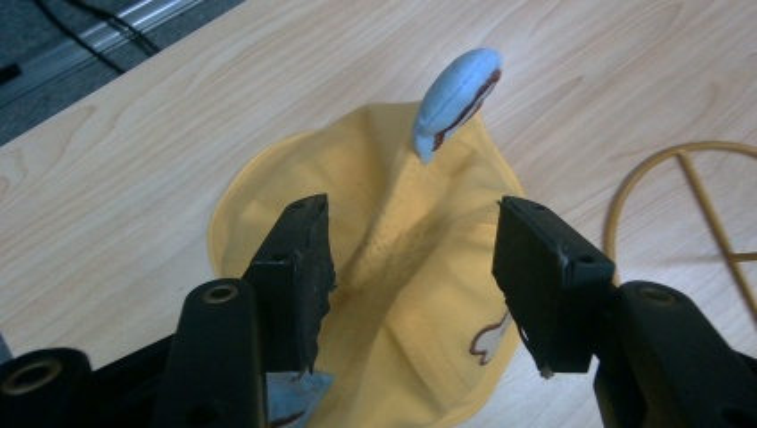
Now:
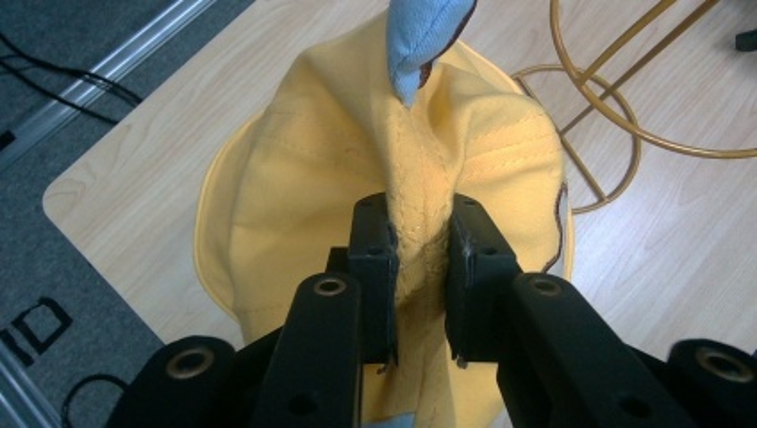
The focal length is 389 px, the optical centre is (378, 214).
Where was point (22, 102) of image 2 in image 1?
[37, 35]
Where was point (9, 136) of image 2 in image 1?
[15, 70]
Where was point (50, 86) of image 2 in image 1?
[72, 23]
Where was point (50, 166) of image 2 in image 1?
[53, 112]
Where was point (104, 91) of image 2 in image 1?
[127, 41]
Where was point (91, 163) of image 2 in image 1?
[26, 151]
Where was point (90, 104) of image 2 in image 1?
[109, 51]
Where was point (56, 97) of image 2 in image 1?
[74, 36]
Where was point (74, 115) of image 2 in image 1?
[89, 60]
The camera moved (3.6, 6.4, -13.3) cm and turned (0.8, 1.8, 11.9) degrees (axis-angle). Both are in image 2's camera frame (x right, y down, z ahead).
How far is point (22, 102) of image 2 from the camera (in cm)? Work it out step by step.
In image 1: (37, 35)
Lens distortion: small
With the camera's turn undone = (37, 35) rotated by (-0.8, -1.8, -11.9) degrees = (-14, 113)
Parallax in x = -14 − 22 = -36 px
Pixels from centre = -14 − 378 = -392 px
Depth = (focal length × move right − pixels from centre × move ahead) / parallax = (389 × 3.6 − (-392) × (-13.3)) / (-36) = (1400.4 − 5213.6) / (-36) = -3813.2 / (-36) = 105.9 cm
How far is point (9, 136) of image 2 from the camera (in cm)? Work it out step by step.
In image 1: (15, 70)
Lens distortion: small
With the camera's turn undone = (15, 70) rotated by (-0.8, -1.8, -11.9) degrees = (-29, 153)
Parallax in x = -29 − 9 = -38 px
Pixels from centre = -29 − 378 = -407 px
Depth = (focal length × move right − pixels from centre × move ahead) / parallax = (389 × 3.6 − (-407) × (-13.3)) / (-38) = (1400.4 − 5413.1) / (-38) = -4012.7 / (-38) = 105.6 cm
